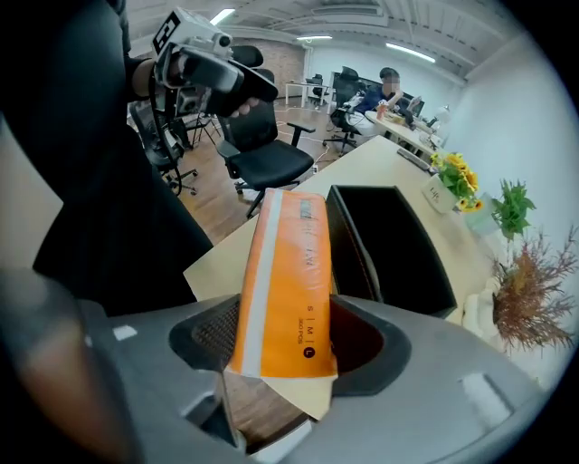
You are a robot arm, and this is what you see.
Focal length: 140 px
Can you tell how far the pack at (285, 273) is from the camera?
10.4 centimetres
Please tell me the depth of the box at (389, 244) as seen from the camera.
20.2 centimetres
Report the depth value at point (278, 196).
13.8 centimetres
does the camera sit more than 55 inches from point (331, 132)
Yes
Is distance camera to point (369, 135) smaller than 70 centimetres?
No
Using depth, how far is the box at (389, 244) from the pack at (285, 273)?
20.3 centimetres
